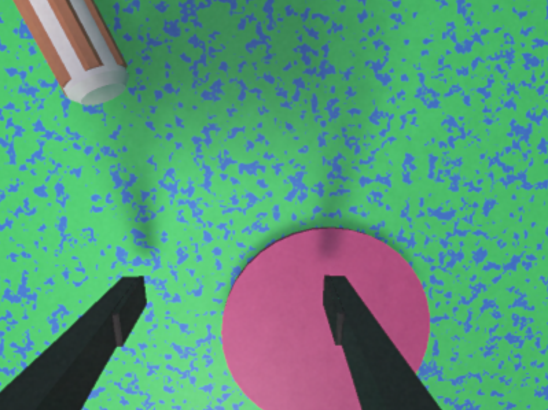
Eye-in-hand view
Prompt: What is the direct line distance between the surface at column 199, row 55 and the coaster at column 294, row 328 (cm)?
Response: approximately 11.6 centimetres

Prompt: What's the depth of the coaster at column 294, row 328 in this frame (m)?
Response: approximately 0.145 metres

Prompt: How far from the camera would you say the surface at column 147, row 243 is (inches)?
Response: approximately 5.5 inches

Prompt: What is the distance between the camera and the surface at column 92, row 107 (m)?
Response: approximately 0.133 metres

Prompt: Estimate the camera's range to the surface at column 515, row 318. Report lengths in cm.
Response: approximately 15.6 centimetres

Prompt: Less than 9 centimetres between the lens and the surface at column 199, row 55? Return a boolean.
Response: false

